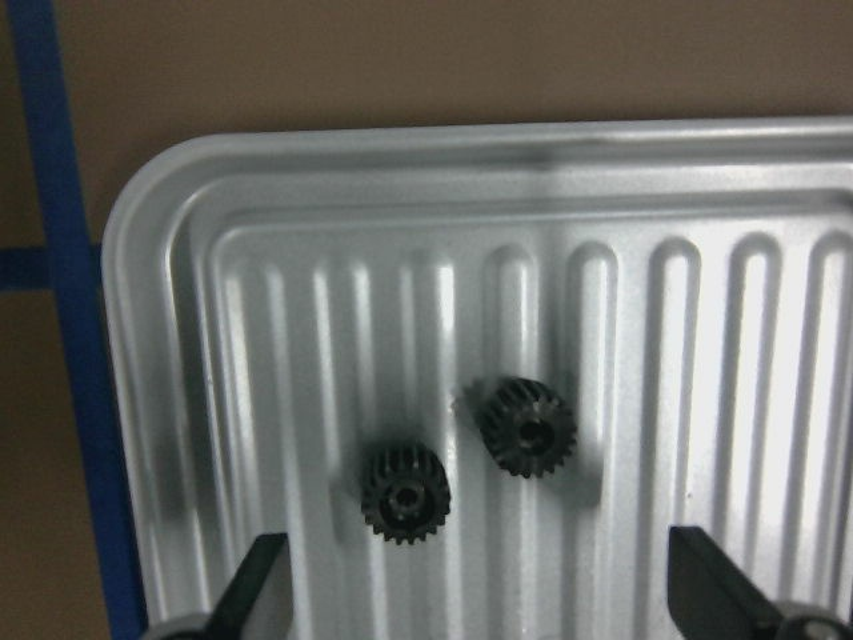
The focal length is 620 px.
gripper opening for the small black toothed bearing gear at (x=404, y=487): 2 cm
